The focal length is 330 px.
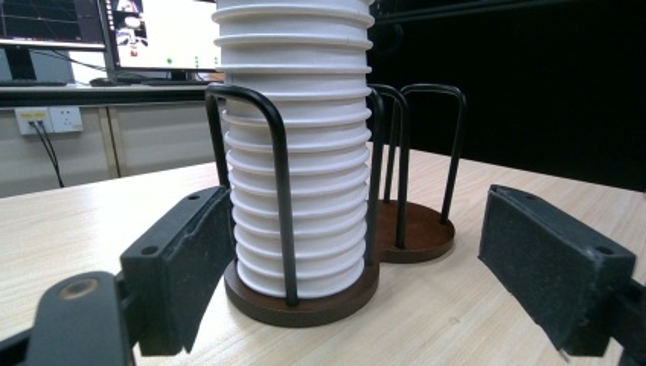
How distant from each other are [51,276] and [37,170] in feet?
4.161

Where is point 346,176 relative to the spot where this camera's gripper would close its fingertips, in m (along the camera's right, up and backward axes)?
(0.003, 0.011, -0.069)

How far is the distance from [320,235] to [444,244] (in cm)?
12.6

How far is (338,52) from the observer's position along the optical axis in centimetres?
15.9

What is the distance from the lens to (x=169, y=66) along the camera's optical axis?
1.673 m

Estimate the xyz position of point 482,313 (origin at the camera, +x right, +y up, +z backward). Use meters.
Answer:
(0.097, -0.080, -0.202)

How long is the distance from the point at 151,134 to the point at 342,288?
142.8 centimetres

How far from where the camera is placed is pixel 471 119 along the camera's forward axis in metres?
1.070

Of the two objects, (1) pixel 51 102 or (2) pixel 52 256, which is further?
(1) pixel 51 102

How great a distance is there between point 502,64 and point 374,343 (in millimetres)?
1024

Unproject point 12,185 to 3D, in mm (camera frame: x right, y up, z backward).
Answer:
(-1080, -7, -1143)

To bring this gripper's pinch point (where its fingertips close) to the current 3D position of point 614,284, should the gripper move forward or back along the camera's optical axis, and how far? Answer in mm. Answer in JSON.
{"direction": "back", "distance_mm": 51}

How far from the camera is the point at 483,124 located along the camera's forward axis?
3.402 feet

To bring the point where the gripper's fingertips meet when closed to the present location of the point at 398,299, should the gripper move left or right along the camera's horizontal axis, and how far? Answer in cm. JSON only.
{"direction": "right", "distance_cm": 3.9}

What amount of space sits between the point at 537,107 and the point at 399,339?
37.18 inches

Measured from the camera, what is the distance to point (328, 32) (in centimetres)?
15.3

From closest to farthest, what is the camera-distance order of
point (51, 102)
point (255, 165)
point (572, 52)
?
point (255, 165) < point (572, 52) < point (51, 102)

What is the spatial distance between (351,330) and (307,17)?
0.539ft

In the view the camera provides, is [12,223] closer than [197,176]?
Yes

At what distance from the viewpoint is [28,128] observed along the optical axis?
3.685 ft

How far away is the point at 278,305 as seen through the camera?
0.189 metres

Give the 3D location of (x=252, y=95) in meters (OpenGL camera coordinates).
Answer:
(-0.032, 0.039, -0.147)

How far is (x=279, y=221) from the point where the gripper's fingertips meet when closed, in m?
0.064

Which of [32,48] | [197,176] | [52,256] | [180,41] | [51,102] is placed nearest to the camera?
[52,256]

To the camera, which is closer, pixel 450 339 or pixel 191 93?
pixel 450 339

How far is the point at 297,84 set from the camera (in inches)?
6.16

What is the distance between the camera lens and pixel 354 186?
0.611 feet
